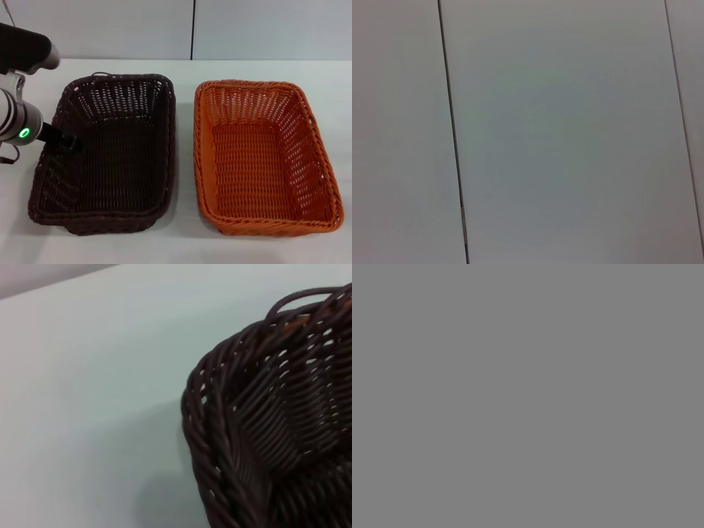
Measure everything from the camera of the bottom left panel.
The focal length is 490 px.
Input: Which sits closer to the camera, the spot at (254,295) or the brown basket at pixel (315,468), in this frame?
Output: Looks like the brown basket at pixel (315,468).
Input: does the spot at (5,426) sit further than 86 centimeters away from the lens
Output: no
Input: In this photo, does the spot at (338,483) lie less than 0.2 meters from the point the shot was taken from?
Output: no
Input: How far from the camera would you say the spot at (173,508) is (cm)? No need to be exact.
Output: The depth is 33 centimeters.
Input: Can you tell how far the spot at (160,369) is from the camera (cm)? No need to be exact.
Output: Approximately 39 centimeters.
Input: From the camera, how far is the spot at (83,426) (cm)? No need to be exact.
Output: Close to 37 centimeters.
